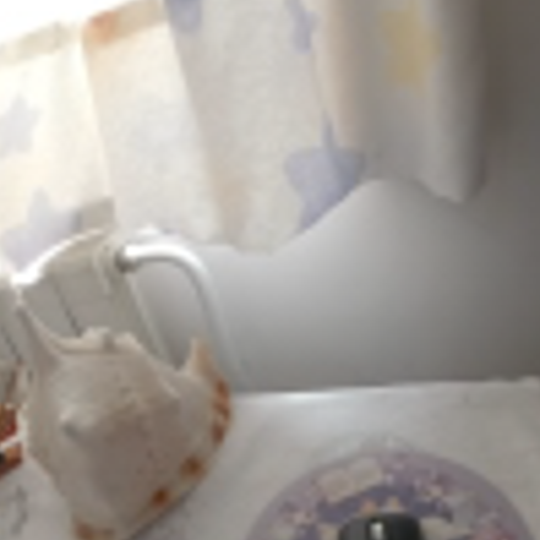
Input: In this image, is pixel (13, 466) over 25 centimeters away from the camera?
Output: Yes
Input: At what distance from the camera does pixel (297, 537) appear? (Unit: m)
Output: 0.323 meters
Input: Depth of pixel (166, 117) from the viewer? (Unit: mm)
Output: 497 millimeters
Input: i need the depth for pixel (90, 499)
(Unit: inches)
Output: 13.1 inches
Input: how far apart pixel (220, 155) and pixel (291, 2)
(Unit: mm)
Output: 170 millimeters
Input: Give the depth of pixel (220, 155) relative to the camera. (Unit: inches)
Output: 18.7 inches
